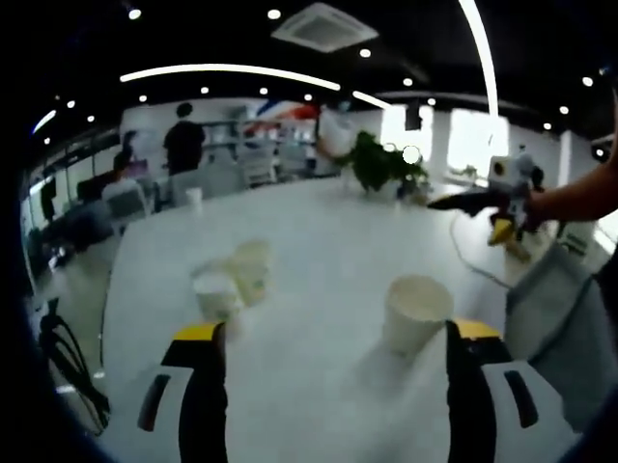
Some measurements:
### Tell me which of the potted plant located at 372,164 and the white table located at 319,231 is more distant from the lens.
the potted plant

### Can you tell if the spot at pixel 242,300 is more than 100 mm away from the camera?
yep

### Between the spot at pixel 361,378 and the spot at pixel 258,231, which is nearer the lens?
the spot at pixel 361,378

